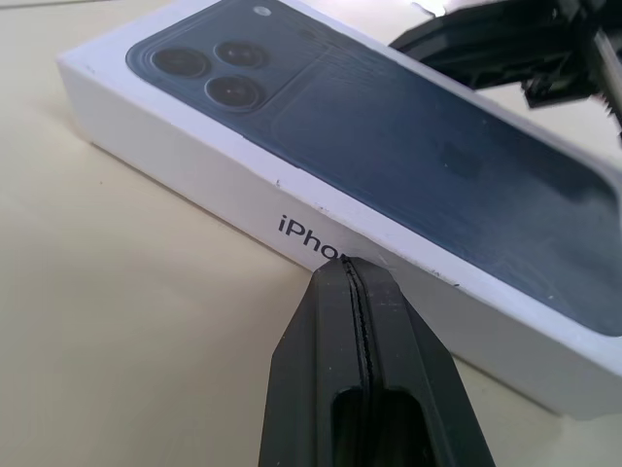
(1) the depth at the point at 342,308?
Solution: The depth is 2.7 inches.
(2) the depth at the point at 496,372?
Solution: The depth is 4.1 inches.
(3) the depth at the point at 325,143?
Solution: The depth is 4.1 inches.
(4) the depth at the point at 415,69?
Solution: The depth is 5.7 inches.
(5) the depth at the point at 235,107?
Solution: The depth is 4.0 inches.
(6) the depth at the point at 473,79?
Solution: The depth is 6.0 inches.
